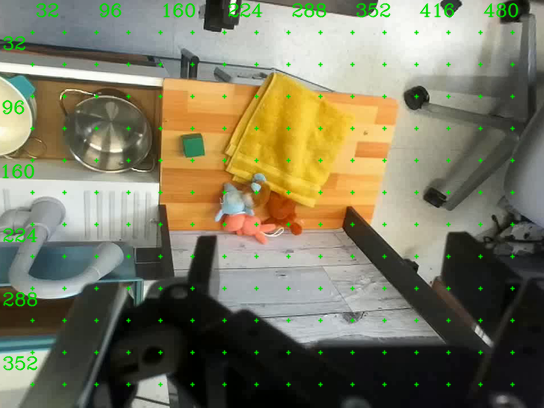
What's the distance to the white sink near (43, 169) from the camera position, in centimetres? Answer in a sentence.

The white sink near (43, 169) sits about 64.5cm away.

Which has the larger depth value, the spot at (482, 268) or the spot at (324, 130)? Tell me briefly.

Looks like the spot at (324, 130).

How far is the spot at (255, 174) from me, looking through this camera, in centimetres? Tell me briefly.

Depth: 67.1cm.

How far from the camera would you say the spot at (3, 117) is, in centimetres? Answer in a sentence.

The depth is 63.4cm.

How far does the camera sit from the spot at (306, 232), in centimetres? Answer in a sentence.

I'd say 74.3cm.

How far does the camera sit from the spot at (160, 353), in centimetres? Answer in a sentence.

It's about 9.8cm away.

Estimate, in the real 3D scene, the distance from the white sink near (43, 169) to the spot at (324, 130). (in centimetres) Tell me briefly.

Around 44.9cm.

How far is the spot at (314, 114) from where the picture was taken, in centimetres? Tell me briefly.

Around 65.5cm.

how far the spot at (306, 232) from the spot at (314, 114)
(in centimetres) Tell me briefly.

21.1cm or so.

